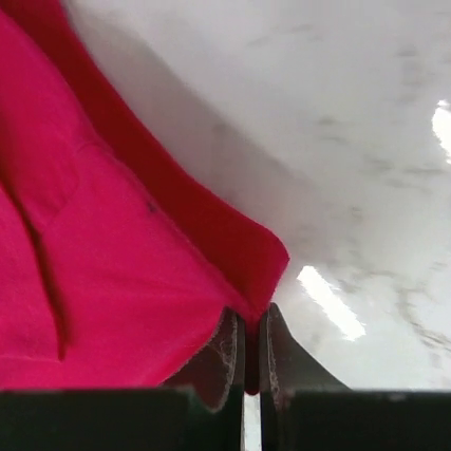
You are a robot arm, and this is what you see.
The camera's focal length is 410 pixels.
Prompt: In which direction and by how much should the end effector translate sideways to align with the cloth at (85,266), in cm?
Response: About 7.8cm left, I think.

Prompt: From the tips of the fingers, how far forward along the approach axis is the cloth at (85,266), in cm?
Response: That'd be 3.8cm.

